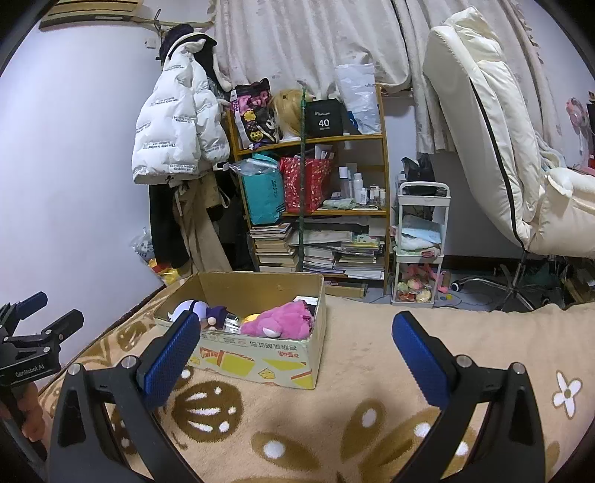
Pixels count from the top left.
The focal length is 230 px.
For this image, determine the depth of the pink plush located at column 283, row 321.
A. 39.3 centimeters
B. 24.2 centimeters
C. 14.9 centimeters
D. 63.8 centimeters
B.
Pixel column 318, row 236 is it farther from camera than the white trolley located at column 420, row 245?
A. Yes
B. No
A.
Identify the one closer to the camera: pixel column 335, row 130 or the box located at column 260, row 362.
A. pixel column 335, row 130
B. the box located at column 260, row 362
B.
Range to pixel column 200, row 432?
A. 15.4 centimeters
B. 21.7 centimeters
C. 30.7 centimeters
B.
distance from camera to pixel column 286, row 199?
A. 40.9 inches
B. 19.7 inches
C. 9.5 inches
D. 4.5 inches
A.
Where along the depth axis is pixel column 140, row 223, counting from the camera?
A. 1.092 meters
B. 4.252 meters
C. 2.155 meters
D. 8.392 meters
A.
